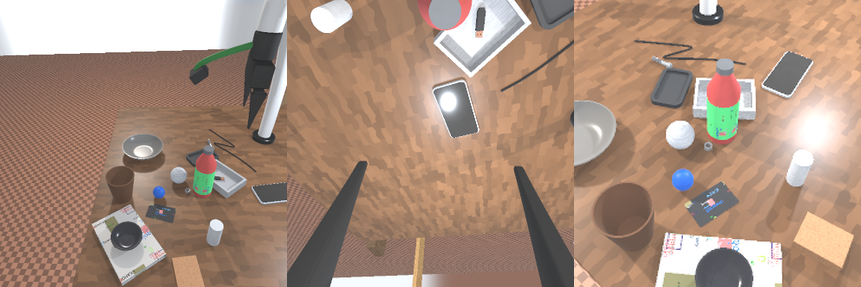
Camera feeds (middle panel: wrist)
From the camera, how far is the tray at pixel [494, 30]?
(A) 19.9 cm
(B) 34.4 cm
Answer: B
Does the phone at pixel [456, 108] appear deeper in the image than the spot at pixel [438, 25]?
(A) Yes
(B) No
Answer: A
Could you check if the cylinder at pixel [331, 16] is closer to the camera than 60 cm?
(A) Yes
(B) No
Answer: A
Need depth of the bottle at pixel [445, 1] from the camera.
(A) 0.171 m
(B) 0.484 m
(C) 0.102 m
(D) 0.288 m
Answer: A
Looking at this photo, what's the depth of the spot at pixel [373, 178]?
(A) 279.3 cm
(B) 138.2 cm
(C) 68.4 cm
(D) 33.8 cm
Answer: C
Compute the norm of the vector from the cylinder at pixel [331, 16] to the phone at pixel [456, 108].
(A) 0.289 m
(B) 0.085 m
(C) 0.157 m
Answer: A
